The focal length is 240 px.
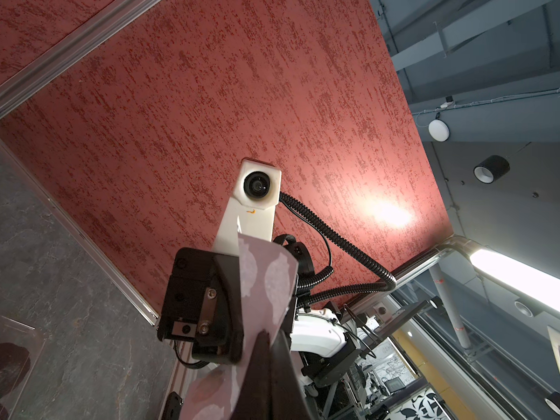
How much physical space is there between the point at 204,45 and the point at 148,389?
775 millimetres

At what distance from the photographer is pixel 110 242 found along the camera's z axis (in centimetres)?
66.4

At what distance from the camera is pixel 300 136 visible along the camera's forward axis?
0.68 metres

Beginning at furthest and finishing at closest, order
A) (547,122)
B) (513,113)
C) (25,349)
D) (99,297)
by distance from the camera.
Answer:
(513,113) > (547,122) > (99,297) > (25,349)

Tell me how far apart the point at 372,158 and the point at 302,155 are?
0.719 feet

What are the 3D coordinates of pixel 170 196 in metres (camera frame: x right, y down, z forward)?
(-0.313, -0.035, 0.661)

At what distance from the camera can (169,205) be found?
0.67 meters

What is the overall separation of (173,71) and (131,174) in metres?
0.28

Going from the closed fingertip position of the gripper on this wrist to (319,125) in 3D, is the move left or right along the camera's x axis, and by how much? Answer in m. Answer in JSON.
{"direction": "right", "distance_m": 0.116}

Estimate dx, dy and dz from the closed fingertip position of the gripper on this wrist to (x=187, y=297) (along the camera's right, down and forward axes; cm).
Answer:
(-6.5, 1.1, 7.7)

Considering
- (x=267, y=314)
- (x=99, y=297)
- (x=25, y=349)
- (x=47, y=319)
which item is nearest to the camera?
(x=267, y=314)

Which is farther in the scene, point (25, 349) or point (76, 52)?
point (76, 52)

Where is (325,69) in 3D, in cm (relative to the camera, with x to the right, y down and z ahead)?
(12.3, -36.0, 64.6)

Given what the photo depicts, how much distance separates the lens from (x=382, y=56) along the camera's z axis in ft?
2.17

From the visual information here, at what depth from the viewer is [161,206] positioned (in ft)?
2.17

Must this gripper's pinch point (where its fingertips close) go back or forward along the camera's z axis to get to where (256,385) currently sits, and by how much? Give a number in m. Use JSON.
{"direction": "back", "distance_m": 0.028}

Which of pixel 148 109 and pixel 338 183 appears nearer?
pixel 148 109

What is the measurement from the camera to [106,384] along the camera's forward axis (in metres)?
0.44

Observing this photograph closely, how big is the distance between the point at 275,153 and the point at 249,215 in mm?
525

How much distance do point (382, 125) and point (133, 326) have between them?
2.781ft

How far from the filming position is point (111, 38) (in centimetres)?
54.5

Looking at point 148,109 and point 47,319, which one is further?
point 148,109

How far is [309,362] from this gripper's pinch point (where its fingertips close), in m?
0.37

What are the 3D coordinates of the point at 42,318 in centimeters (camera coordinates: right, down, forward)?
(-42.2, 18.1, 40.1)

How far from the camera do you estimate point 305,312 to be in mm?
361

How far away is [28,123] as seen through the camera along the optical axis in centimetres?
55.8

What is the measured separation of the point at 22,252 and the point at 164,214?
296 mm
